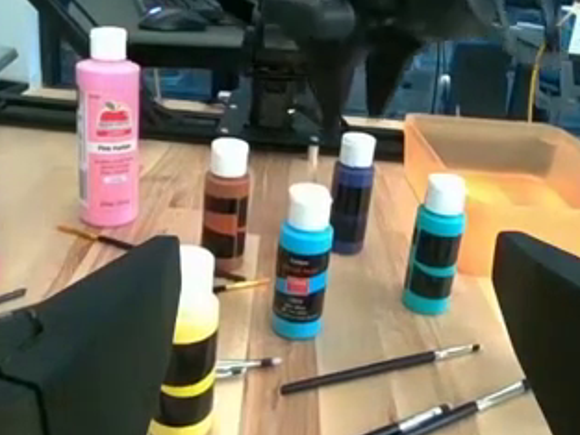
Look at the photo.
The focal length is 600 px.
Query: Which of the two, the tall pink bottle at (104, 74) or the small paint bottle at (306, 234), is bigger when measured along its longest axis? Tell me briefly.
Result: In real life, the tall pink bottle.
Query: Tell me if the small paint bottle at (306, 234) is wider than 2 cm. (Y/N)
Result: Y
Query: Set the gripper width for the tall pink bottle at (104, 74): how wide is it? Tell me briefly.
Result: About 4.6 cm across.
